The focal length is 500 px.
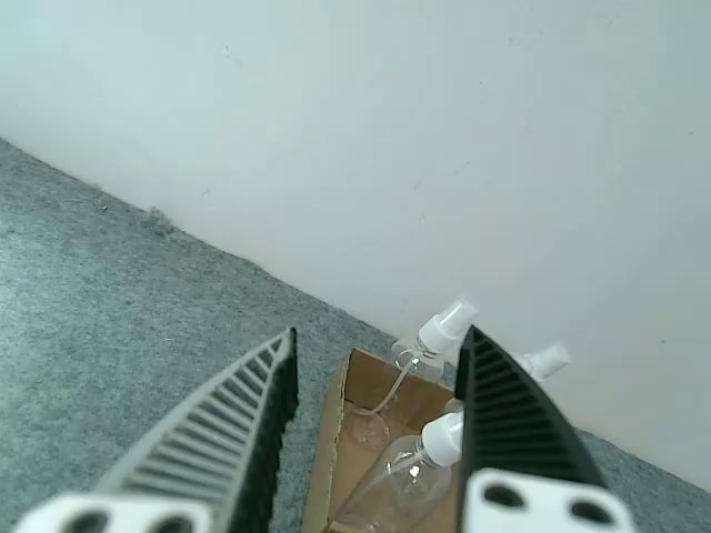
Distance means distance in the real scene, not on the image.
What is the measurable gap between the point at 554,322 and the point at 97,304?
1.365 feet

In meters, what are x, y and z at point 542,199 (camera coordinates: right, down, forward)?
(0.167, -0.064, 0.447)

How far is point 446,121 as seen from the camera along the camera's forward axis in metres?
0.43

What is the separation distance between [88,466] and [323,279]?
309 mm

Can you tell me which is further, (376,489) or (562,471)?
(376,489)

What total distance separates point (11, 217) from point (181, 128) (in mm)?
171

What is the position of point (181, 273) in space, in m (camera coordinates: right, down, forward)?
(-0.141, 0.002, 0.408)

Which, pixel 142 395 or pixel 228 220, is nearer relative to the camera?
pixel 142 395

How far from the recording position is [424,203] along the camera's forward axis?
473 mm

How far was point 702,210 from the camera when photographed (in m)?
0.42

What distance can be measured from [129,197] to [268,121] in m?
0.18

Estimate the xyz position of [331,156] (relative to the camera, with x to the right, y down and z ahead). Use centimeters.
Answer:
(-2.2, -10.8, 46.8)

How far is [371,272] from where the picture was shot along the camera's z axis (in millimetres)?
524

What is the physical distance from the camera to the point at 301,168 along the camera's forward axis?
1.579 feet

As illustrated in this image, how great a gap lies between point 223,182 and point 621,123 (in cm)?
36.2

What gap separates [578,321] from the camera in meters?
0.51

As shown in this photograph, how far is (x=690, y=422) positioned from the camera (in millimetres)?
528

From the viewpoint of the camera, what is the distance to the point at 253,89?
451 mm

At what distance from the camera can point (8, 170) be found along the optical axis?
41.8 centimetres

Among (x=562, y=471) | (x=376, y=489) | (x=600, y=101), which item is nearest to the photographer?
(x=562, y=471)

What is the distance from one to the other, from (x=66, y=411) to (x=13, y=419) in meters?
0.03

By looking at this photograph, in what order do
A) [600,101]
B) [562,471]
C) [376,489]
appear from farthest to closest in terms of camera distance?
1. [600,101]
2. [376,489]
3. [562,471]
